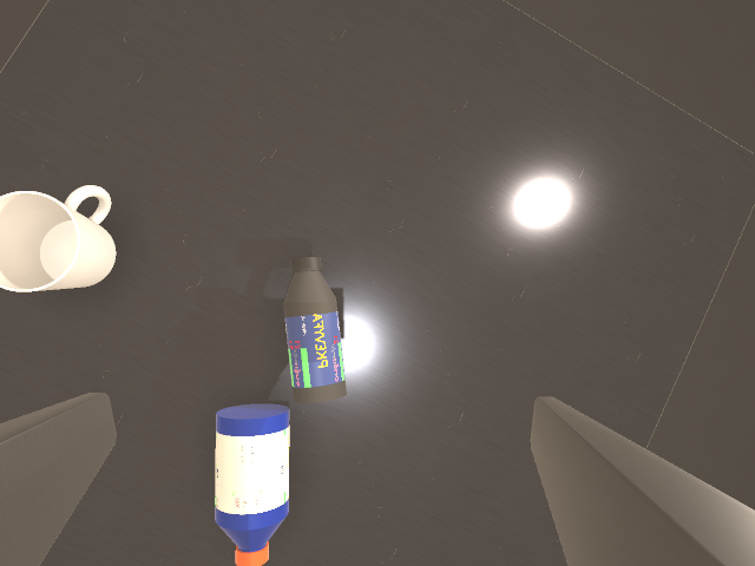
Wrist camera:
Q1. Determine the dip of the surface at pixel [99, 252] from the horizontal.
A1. Approximately 85°.

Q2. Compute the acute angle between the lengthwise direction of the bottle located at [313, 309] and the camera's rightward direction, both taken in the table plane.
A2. Approximately 83°.

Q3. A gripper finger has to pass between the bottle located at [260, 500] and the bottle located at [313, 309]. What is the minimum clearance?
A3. Approximately 0.8 centimeters.

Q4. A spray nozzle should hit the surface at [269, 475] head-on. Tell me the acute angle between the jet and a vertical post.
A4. Approximately 34°.

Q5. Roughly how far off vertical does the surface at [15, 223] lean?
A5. Approximately 5°.

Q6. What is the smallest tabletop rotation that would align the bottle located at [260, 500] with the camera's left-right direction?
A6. Approximately 90°.

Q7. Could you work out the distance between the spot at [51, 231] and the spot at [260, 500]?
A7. Approximately 32.5 centimeters.

